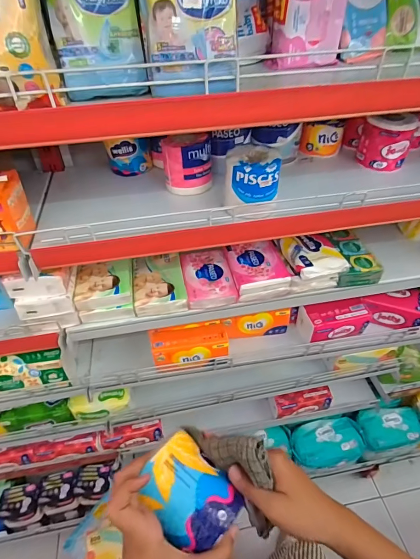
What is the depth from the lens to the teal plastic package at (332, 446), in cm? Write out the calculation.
Opposite edges: (291, 444), (364, 444)
Physical size across the line of sight ≈ 25.4 cm
Apparent size = 364 - 291 = 73 px
Focal length ≈ 350 px
Distance = focal length × physical size / apparent size = 350 × 25.4 / 73 = 121.8 cm
